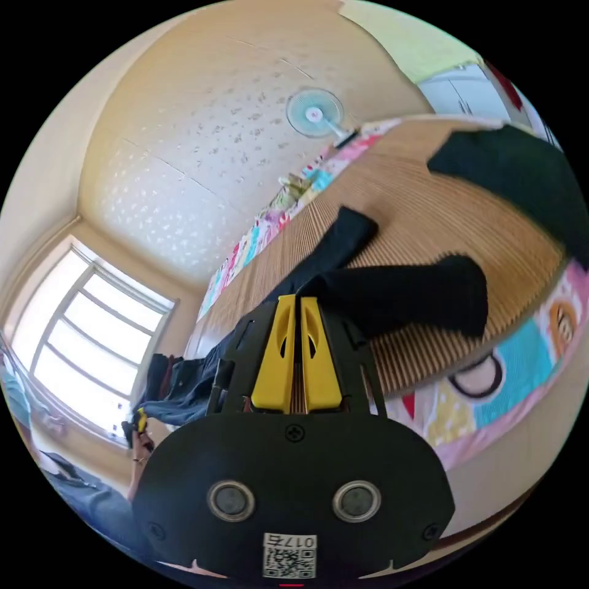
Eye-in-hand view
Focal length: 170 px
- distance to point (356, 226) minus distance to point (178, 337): -1232 mm
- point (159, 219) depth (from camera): 1214 mm
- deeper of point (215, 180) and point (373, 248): point (215, 180)
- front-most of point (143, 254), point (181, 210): point (181, 210)
